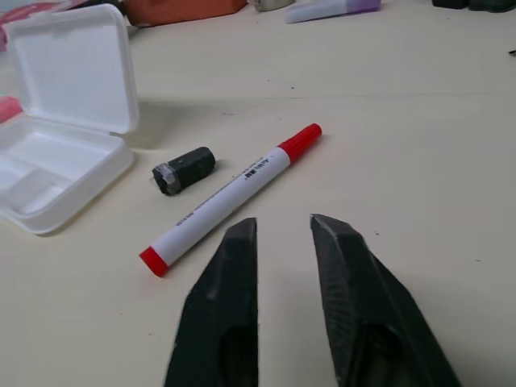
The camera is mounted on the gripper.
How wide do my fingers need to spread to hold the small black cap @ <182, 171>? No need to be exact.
Just about 2 cm.
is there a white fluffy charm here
no
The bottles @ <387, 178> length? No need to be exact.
I can't spot any bottles.
